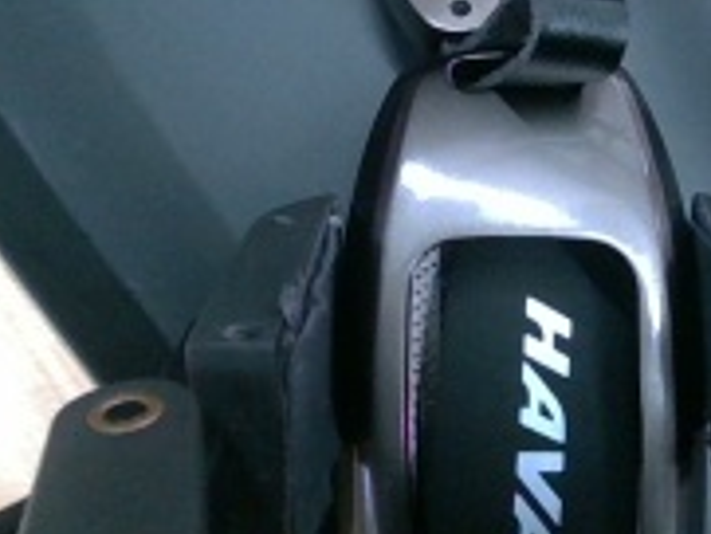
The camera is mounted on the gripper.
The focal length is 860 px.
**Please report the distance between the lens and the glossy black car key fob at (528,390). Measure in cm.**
8.2 cm.

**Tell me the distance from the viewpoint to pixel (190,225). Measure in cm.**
12.8 cm.

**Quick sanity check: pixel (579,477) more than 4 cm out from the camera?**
Yes.

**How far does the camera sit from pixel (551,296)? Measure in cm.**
8.2 cm.

